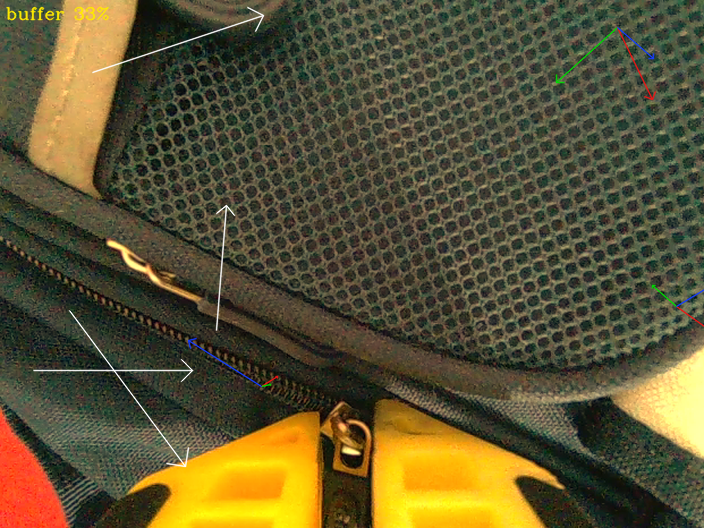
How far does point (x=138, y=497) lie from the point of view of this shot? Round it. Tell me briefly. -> About 6 cm from the camera.
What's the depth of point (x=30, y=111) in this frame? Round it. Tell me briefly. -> I'd estimate 7 cm.
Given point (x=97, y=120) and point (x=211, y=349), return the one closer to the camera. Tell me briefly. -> Point (x=97, y=120).
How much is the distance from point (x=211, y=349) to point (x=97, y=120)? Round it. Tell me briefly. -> 5 cm or so.
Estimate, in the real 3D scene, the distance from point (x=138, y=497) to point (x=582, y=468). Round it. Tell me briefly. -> 8 cm or so.
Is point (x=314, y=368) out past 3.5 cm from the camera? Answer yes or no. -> Yes
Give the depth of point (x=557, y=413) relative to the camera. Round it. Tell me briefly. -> Roughly 9 cm from the viewpoint.
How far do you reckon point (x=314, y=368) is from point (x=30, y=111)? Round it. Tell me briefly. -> Around 6 cm, point to point.
